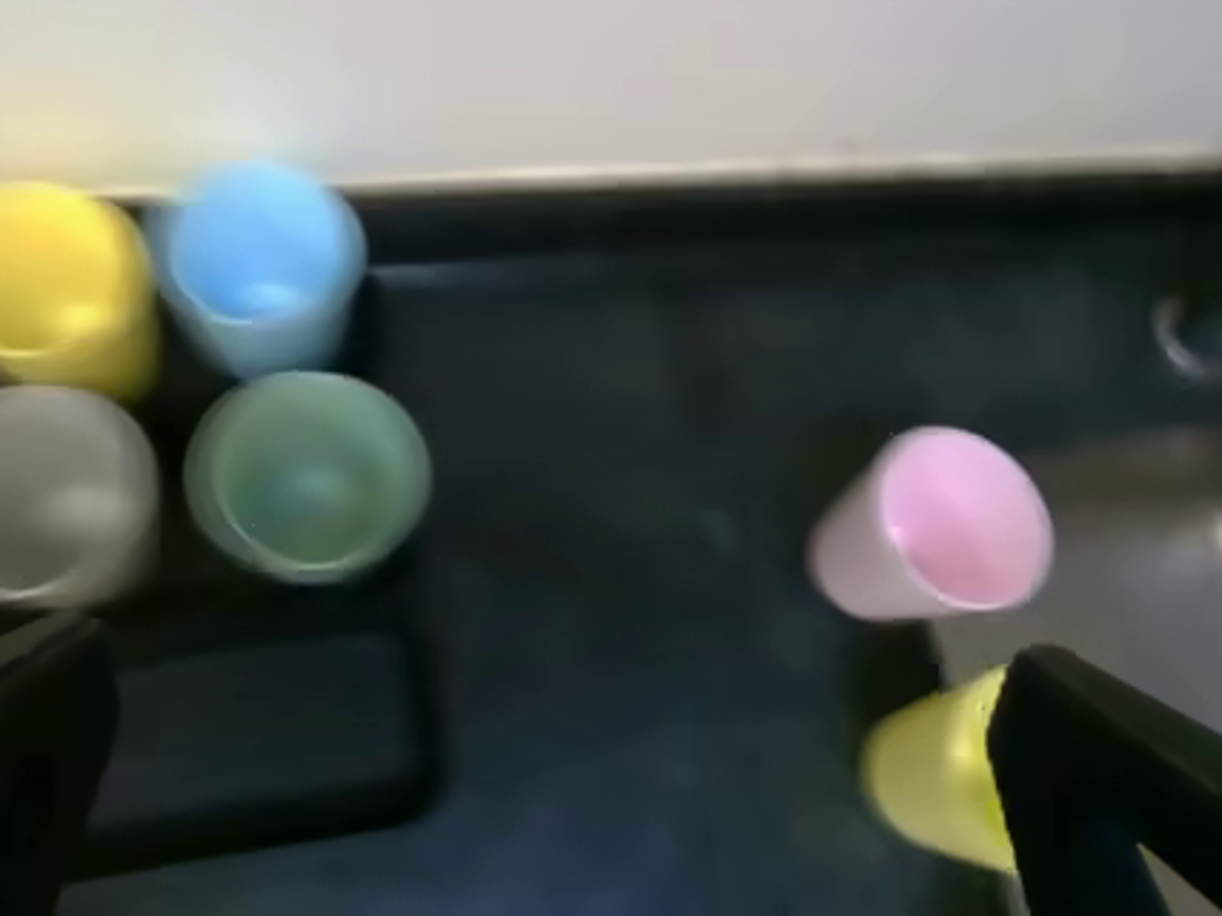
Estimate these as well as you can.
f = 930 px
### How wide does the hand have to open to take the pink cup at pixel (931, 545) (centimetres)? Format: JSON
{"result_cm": 10}

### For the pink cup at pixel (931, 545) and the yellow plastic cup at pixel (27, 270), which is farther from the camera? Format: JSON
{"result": "pink cup"}

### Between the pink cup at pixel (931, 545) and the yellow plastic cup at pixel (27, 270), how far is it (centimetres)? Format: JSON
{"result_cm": 40}

